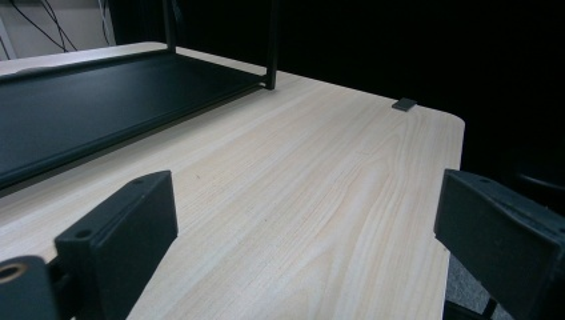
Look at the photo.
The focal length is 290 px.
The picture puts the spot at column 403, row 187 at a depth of 0.22 meters.
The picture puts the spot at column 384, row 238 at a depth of 0.18 meters.
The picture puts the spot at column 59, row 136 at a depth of 0.23 meters.
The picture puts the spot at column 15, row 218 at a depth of 0.17 meters.
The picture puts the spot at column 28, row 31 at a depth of 1.28 meters.
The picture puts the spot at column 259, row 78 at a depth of 0.39 meters.
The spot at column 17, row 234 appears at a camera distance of 0.16 meters.
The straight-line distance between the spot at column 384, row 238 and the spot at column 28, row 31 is 1.74 meters.
